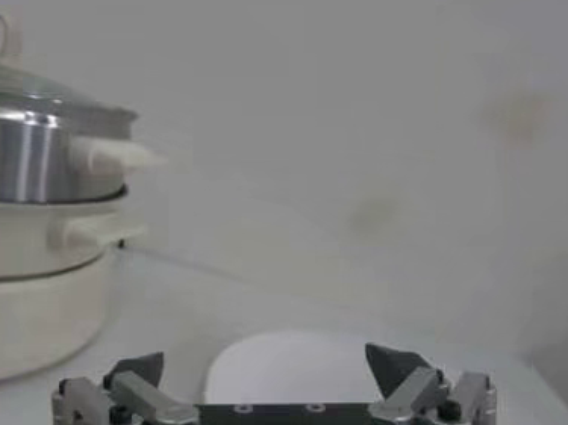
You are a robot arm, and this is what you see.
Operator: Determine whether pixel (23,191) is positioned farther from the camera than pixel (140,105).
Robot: No.
